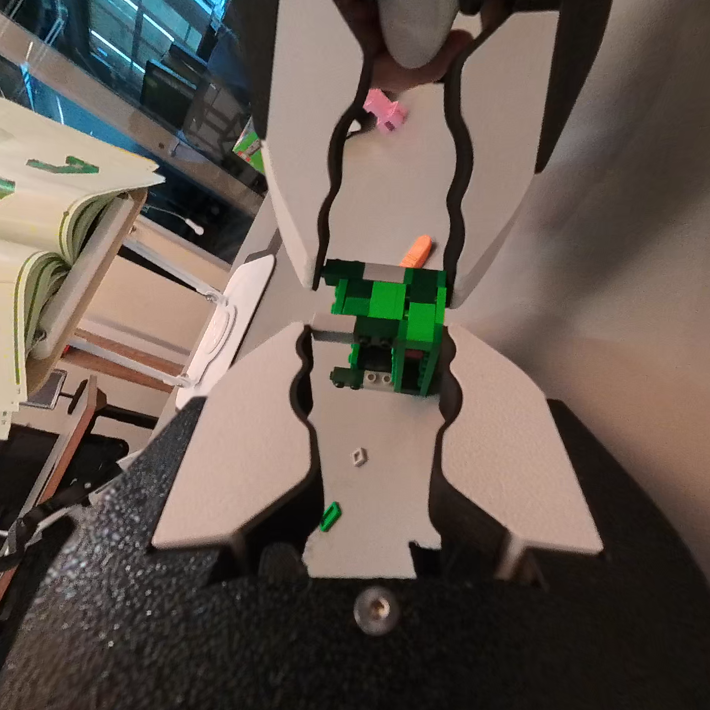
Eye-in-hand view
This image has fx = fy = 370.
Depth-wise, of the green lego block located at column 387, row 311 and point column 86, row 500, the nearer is the green lego block located at column 387, row 311.
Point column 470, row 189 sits 120 mm from the camera.
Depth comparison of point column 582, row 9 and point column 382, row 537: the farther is point column 382, row 537.
